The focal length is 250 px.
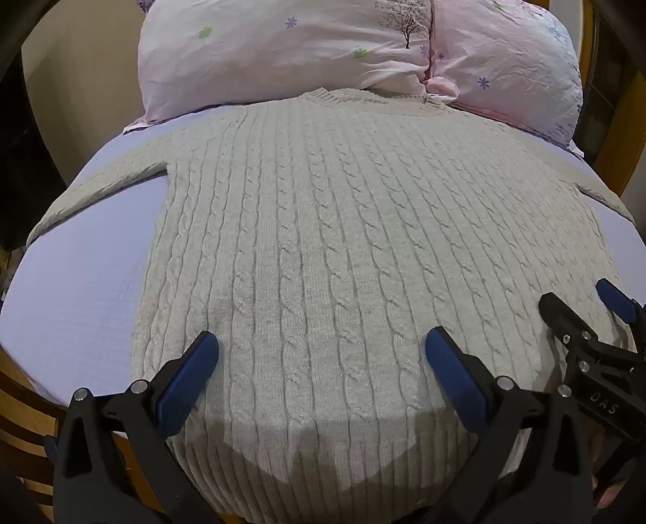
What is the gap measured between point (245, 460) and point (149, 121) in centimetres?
51.4

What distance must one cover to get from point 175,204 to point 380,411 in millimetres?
185

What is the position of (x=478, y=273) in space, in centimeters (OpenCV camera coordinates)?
(9.5, 0.5, 13.0)

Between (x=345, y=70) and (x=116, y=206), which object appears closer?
(x=116, y=206)

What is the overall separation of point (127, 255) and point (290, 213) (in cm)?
12.6

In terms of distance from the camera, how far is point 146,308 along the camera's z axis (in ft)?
0.366

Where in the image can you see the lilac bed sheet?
[89, 282]

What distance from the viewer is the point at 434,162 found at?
0.668 ft

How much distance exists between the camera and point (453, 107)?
35.3 centimetres

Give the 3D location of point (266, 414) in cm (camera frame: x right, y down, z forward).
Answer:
(-2.3, 6.2, 8.9)

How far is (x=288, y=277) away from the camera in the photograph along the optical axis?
0.129 m

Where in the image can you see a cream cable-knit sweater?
(323, 241)

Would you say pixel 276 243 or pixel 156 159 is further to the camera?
pixel 156 159

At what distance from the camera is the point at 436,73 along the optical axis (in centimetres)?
31.6

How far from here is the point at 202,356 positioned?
0.089m

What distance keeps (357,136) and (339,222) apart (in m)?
0.135

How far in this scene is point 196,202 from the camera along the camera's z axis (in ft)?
0.534

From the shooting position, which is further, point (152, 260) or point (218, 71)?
point (218, 71)

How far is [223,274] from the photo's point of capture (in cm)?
12.8
